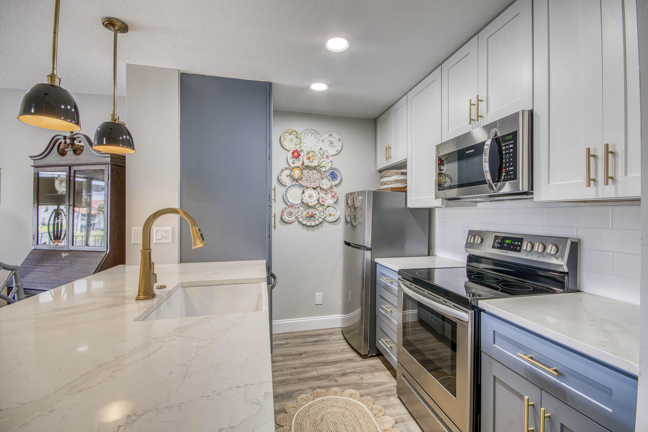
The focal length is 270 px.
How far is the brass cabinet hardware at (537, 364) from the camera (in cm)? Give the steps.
Opposite edges: (517, 353), (558, 374)
True size ≈ 17.9 cm
Size in the image = √((558 - 517)² + (374 - 353)²) = 46 px
Depth = focal length × true size / size in the image = 270 × 17.9 / 46 = 105.1 cm
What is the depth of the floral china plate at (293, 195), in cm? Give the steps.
Opposite edges: (296, 182), (291, 204)
True size ≈ 25.9 cm
Size in the image = √((296 - 291)² + (204 - 182)²) = 23 px
Depth = focal length × true size / size in the image = 270 × 25.9 / 23 = 304.0 cm
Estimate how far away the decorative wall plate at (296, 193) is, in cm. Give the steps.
Opposite edges: (296, 182), (291, 204)
True size ≈ 25.8 cm
Size in the image = √((296 - 291)² + (204 - 182)²) = 23 px
Depth = focal length × true size / size in the image = 270 × 25.8 / 23 = 302.9 cm
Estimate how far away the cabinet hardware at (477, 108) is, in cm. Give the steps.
Opposite edges: (478, 95), (477, 121)
True size ≈ 16.1 cm
Size in the image = √((478 - 477)² + (121 - 95)²) = 26 px
Depth = focal length × true size / size in the image = 270 × 16.1 / 26 = 167.2 cm
